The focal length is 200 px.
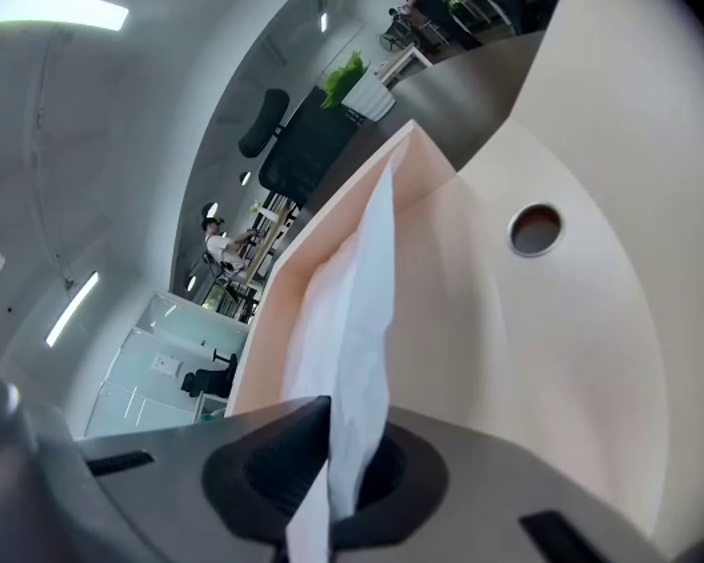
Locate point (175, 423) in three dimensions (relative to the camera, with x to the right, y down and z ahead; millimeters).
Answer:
(-2740, 2205, 2003)

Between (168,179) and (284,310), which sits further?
(168,179)

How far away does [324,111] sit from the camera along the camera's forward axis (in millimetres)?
747

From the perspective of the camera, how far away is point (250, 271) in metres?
2.107

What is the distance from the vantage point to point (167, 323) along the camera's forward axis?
301.7cm

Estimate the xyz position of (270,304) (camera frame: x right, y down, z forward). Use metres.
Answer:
(-0.088, 0.024, 0.203)

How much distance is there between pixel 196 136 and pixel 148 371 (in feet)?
12.096

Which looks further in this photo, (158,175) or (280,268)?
(158,175)

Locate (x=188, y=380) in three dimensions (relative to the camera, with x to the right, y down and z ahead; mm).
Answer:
(-2459, 1483, 2257)

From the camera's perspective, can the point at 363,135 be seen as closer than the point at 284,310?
No

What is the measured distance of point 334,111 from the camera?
0.749 metres

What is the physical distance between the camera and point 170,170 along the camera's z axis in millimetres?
1982

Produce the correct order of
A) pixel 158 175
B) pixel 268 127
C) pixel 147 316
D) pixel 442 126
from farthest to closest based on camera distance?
pixel 147 316
pixel 158 175
pixel 268 127
pixel 442 126

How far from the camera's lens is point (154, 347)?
251.5 cm

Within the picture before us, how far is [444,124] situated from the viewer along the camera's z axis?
19.8 centimetres

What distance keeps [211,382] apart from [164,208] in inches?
107.81

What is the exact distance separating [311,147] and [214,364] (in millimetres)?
4189

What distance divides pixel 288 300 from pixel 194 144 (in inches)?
123.01

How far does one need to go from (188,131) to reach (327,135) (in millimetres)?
2483

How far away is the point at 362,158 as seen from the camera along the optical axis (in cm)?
39.7

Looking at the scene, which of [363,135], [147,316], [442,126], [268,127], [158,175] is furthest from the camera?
[147,316]

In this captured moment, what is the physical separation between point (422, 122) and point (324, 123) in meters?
0.749

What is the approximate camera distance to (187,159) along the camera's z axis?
6.469 feet
